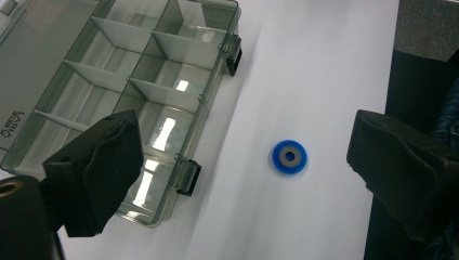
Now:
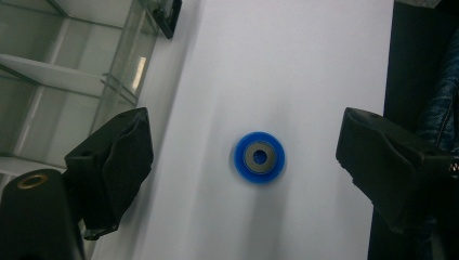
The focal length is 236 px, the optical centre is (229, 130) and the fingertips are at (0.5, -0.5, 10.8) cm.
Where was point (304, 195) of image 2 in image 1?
[321, 186]
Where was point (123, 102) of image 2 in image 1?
[204, 116]
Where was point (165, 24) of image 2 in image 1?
[232, 67]
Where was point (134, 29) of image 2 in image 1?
[217, 70]
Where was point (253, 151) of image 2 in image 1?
[285, 152]
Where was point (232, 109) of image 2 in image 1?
[271, 124]
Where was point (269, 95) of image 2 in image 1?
[297, 116]
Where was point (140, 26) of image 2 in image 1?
[218, 68]
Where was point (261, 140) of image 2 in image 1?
[291, 145]
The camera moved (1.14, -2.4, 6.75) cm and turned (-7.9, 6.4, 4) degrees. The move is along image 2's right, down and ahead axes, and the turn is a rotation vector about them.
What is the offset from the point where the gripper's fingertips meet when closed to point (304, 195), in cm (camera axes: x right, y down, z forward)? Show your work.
Match in image 1: (321, 186)
Lens distortion: small
With the camera's turn undone = (321, 186) rotated by (7.9, -6.4, -4) degrees = (293, 146)
Parallax in y = 146 - 195 = -49 px
Pixels from centre = 146 - 130 = 16 px
Depth = (focal length * move down - pixels from centre * move ahead) / parallax = (236 * (-2.4) - 16 * 6.75) / (-49) = (-566.4 - 108) / (-49) = -674.4 / (-49) = 13.8 cm
Right of the camera = (x - centre x) * depth / focal length = (304 - 229) * 13.8 / 236 = 4.4 cm
Down from the camera = (y - centre y) * depth / focal length = (195 - 130) * 13.8 / 236 = 3.8 cm
From the fingertips = (right, down, depth) - fingertips = (4.4, 3.8, 13.8) - (0.5, -0.5, 10.8) = (3.9, 4.3, 3.0) cm
Between the fingers? no
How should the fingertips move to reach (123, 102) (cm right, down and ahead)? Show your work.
Match in image 1: (204, 116)
Lens distortion: small
With the camera's turn undone = (204, 116) rotated by (7.9, -6.4, -4) degrees = (174, 85)
Parallax in x = 174 - 123 = 51 px
Pixels from centre = 174 - 229 = -55 px
Depth = (focal length * move right - pixels from centre * move ahead) / parallax = (236 * 1.14 - (-55) * 6.75) / 51 = (269.04 - (-371.25)) / 51 = 640.29 / 51 = 12.6 cm
Right of the camera = (x - centre x) * depth / focal length = (123 - 229) * 12.6 / 236 = -5.7 cm
Down from the camera = (y - centre y) * depth / focal length = (102 - 130) * 12.6 / 236 = -1.5 cm
From the fingertips = (right, down, depth) - fingertips = (-5.7, -1.5, 12.6) - (0.5, -0.5, 10.8) = (-6.2, -1.0, 1.8) cm
Between the fingers? no
